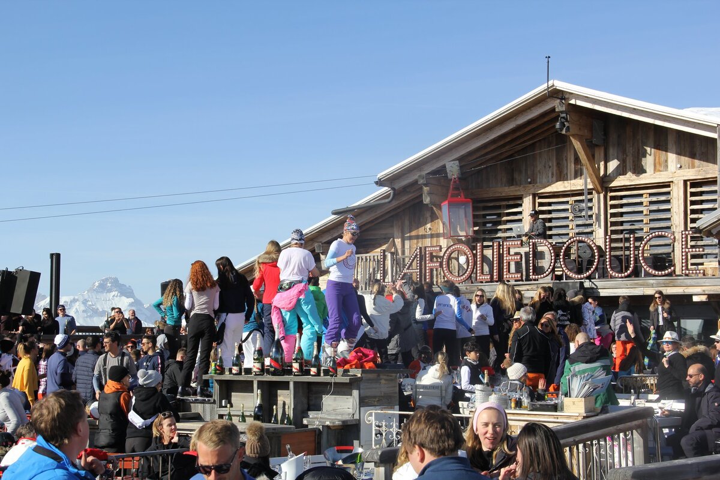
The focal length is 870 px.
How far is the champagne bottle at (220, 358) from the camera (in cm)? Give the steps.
Edge pixels: (216, 347), (220, 374)
Real size ≈ 39.0 cm
Size in the image = √((220 − 216)² + (374 − 347)²) = 27 px
Distance from the camera = focal length × real size / size in the image = 870 × 39.0 / 27 = 1256.7 cm
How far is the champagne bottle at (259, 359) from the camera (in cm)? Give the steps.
Edge pixels: (258, 346), (258, 374)
Real size ≈ 38.5 cm
Size in the image = 374 − 346 = 28 px
Distance from the camera = focal length × real size / size in the image = 870 × 38.5 / 28 = 1196.2 cm
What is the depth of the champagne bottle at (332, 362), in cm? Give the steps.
Edge pixels: (332, 348), (334, 376)
Real size ≈ 35.6 cm
Size in the image = √((334 − 332)² + (376 − 348)²) = 28 px
Distance from the camera = focal length × real size / size in the image = 870 × 35.6 / 28 = 1106.1 cm
